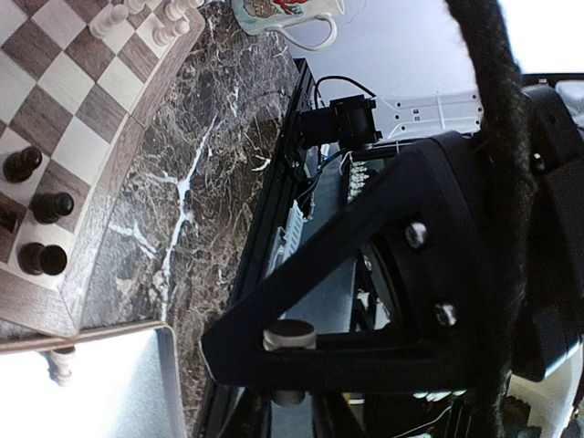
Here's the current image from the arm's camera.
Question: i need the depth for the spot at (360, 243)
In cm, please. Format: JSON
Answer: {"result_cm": 7.6}

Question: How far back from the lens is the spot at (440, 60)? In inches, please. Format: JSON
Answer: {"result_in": 22.3}

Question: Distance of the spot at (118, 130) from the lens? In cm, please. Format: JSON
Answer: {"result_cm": 17.5}

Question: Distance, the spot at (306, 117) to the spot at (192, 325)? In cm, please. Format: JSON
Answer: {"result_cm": 37.2}

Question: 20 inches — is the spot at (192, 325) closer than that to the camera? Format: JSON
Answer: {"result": true}

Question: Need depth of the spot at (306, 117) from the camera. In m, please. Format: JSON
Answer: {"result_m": 0.497}

